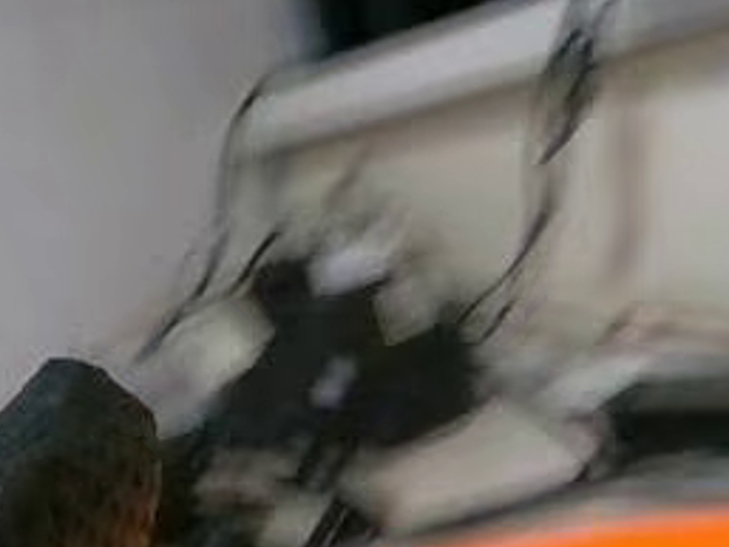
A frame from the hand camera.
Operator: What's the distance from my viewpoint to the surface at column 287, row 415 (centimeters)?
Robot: 69.3
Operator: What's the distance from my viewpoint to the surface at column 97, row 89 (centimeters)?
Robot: 83.8
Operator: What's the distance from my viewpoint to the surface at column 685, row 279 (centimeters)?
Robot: 60.3
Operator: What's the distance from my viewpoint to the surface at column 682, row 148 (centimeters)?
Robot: 58.5
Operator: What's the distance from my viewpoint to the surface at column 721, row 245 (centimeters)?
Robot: 57.7
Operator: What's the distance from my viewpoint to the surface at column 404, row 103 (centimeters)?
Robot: 74.6
